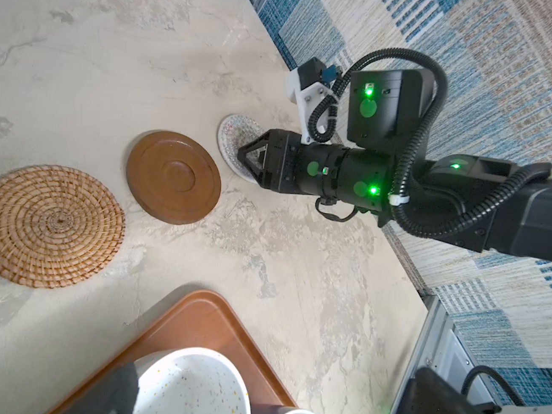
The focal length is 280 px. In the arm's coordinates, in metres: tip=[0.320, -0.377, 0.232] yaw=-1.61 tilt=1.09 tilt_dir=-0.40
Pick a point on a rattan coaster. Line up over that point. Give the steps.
Rattan coaster: at (48, 228)
Where the gripper would land: (132, 390)
Gap right in the picture ≈ -0.096 m
Gap up in the picture ≈ 0.116 m
Picture right, in the arm's axes = (cos(yaw), sin(yaw)) = (cos(-1.61), sin(-1.61)) = (-0.039, -0.999)
Picture up, in the arm's axes = (-sin(yaw), cos(yaw)) = (0.999, -0.039)
Move = gap right × picture right + gap up × picture up = -0.096 × (-0.039, -0.999) + 0.116 × (0.999, -0.039) = (0.120, 0.091) m
Target = tip + move = (0.320, -0.377) + (0.120, 0.091) = (0.440, -0.286) m
Length of the move = √(0.120² + 0.091²) = 0.151 m
Lined up before moving (within 0.02 m)? 0.151 ≥ 0.02, so no
